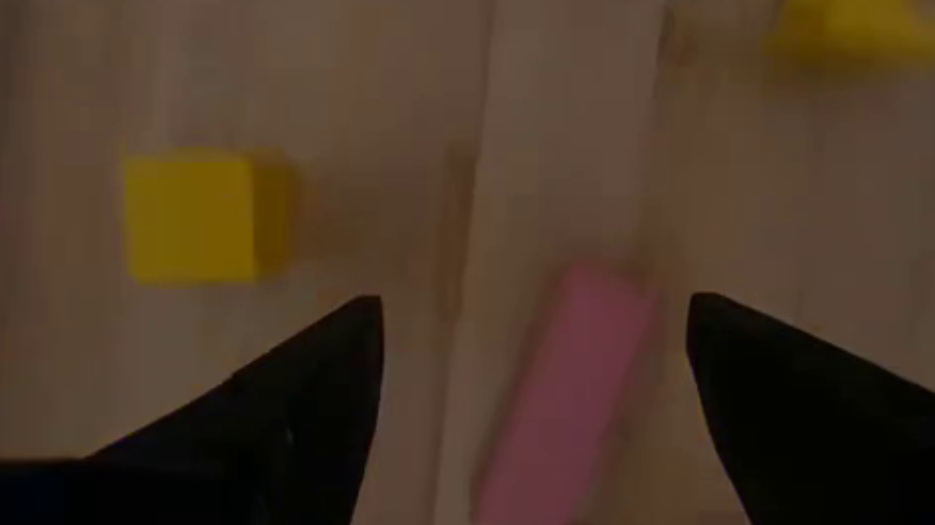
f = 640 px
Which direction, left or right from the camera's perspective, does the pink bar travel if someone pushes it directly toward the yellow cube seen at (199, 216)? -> left
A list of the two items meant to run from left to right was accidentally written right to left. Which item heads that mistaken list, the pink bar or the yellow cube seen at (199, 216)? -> the pink bar
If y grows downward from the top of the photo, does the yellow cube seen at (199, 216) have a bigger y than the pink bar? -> no
